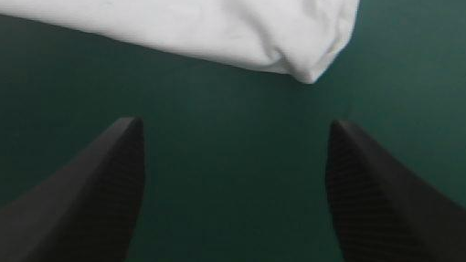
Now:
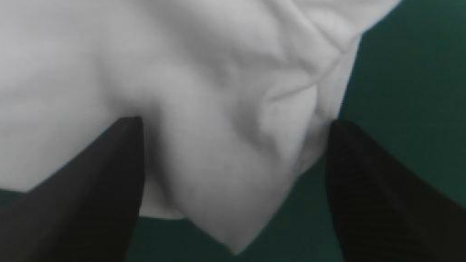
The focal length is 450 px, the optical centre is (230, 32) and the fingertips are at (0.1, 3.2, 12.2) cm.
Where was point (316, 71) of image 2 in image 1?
out of view
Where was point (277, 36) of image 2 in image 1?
out of view
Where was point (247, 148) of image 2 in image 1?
[310, 20]
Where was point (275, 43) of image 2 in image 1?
out of view
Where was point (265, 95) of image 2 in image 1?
out of view
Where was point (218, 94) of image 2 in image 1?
out of view
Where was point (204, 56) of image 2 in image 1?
out of view
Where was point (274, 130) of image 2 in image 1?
[322, 8]
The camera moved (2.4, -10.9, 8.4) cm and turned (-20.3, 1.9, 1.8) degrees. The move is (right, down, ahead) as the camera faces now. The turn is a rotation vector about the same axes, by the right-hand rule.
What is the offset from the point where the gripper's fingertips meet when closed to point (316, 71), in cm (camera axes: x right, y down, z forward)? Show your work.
Same point in image 1: out of view, so can't triangulate
Depth by eye ≈ 10.5 cm
Right of the camera = (x - centre x) * depth / focal length = (316 - 230) * 10.5 / 450 = 2.0 cm
Down from the camera = (y - centre y) * depth / focal length = (71 - 32) * 10.5 / 450 = 0.9 cm
Offset = (right, down, depth) - fingertips = (2.0, 0.9, 10.5) - (0.1, 3.2, 12.2) = (1.9, -2.3, -1.7) cm
Would the fingertips close on that exact spot? no
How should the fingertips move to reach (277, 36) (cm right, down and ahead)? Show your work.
Same point in image 1: out of view, so can't triangulate
Depth by eye ≈ 10.3 cm
Right of the camera = (x - centre x) * depth / focal length = (277 - 230) * 10.3 / 450 = 1.1 cm
Down from the camera = (y - centre y) * depth / focal length = (36 - 32) * 10.3 / 450 = 0.1 cm
Offset = (right, down, depth) - fingertips = (1.1, 0.1, 10.3) - (0.1, 3.2, 12.2) = (1.0, -3.1, -1.9) cm
Would the fingertips close on that exact spot? no
